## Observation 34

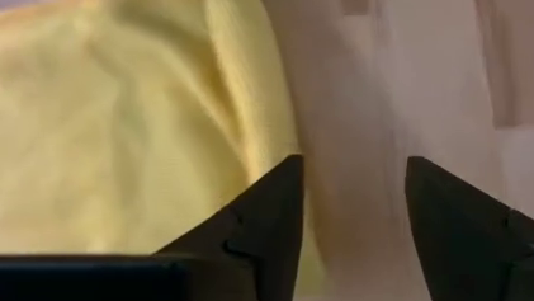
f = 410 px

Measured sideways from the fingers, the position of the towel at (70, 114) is 138 mm to the left.
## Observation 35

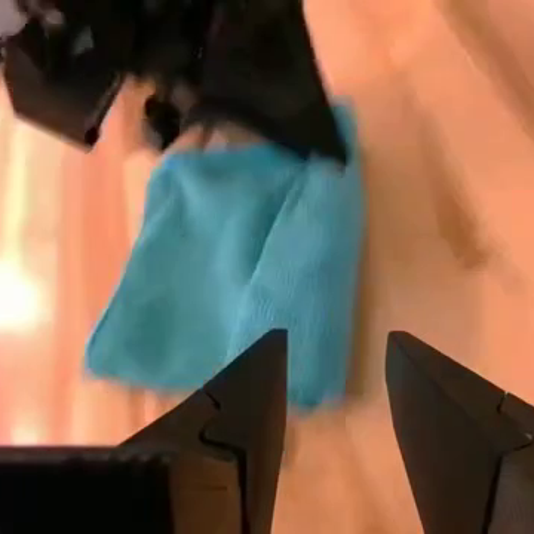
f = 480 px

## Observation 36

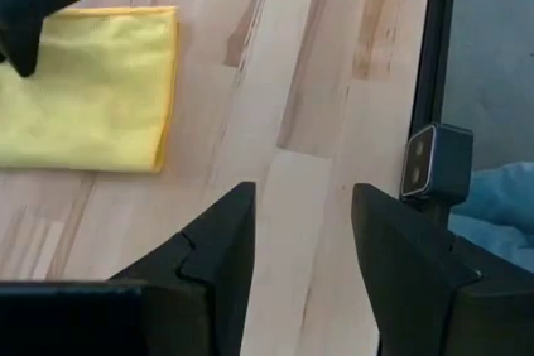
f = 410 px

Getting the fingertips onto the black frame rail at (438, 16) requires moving 125 mm to the right, 31 mm up and 254 mm forward.
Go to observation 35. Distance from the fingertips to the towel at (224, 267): 140 mm.
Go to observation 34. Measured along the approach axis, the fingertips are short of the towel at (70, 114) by 92 mm.
